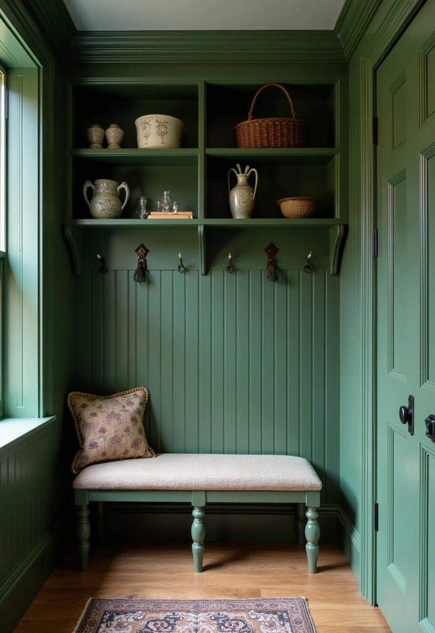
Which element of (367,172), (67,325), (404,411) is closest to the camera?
(404,411)

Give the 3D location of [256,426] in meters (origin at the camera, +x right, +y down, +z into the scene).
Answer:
(0.22, 0.61, 2.79)

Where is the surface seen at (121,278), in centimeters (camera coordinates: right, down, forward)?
(-54, -21, 281)

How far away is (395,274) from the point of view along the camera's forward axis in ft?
6.60

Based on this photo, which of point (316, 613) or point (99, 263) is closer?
point (316, 613)

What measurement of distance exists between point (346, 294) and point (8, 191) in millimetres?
1745

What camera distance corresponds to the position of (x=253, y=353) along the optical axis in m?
2.79

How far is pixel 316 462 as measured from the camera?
9.13ft

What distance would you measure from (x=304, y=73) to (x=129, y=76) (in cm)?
92

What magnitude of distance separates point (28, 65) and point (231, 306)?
61.0 inches

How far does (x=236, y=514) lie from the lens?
110 inches

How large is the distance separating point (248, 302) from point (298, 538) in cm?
132

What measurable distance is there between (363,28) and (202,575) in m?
2.66

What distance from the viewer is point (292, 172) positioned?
111 inches

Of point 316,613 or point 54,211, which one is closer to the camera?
point 316,613

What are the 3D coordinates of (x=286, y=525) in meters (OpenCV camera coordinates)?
(0.38, 1.17, 2.78)

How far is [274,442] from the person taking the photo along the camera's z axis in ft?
9.15

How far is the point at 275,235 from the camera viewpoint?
2789 mm

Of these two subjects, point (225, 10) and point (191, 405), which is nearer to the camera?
point (225, 10)

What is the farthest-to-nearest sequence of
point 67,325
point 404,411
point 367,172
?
point 67,325 > point 367,172 > point 404,411

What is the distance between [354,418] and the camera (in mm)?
2465

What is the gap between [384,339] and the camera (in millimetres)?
2125

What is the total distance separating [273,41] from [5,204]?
61.7 inches
